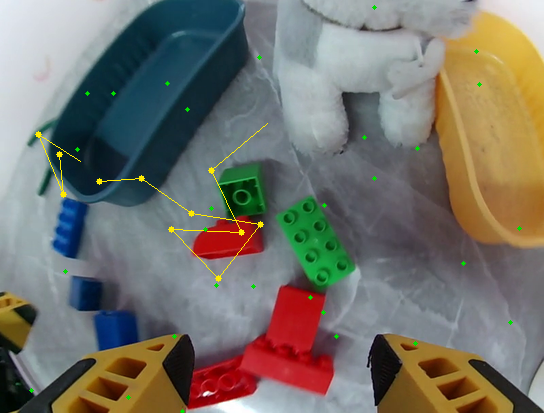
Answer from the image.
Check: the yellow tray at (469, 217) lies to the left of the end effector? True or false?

False.

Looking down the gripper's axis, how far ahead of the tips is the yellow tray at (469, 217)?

~9.3cm.

